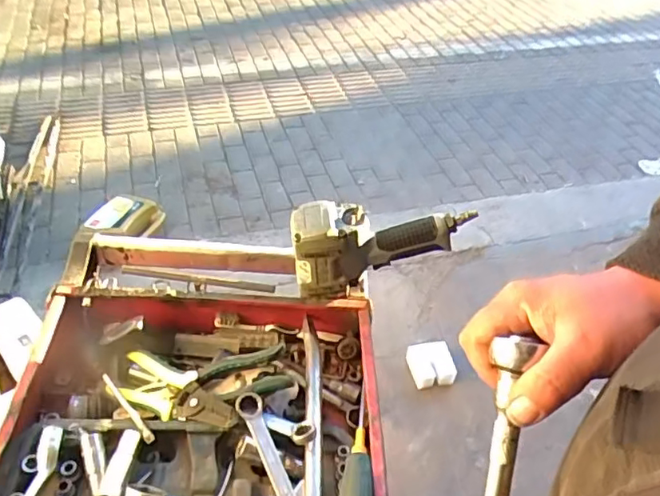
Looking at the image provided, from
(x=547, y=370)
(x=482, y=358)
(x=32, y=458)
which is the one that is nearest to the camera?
(x=547, y=370)

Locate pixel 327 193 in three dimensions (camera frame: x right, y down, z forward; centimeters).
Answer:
(-1.1, -22.2, 234.4)

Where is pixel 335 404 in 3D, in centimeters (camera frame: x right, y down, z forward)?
(0.6, 18.6, 68.9)

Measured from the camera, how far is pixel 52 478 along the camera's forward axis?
54.5 cm

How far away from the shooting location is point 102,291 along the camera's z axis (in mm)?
688

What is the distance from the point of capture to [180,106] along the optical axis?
2609 millimetres

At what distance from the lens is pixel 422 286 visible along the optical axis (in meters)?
1.804

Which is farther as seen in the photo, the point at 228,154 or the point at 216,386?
the point at 228,154

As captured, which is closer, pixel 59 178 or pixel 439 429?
pixel 439 429

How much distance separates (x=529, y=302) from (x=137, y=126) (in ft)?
7.786

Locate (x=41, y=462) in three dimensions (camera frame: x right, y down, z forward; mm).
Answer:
(-268, 199, 537)

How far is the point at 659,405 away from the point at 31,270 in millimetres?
1918

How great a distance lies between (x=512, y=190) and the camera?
242.4 cm

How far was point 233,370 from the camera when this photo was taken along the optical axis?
65.3 centimetres

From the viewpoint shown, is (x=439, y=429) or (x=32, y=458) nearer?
(x=32, y=458)

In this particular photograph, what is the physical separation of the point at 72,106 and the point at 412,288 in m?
1.748

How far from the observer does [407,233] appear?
0.697 m

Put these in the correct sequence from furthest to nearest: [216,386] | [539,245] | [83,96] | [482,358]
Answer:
[83,96]
[539,245]
[216,386]
[482,358]

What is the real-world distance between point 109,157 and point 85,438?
1.960m

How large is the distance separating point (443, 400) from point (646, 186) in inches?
60.74

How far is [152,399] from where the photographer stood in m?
0.631

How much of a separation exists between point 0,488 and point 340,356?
39.1 cm

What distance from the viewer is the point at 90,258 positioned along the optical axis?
73.0cm
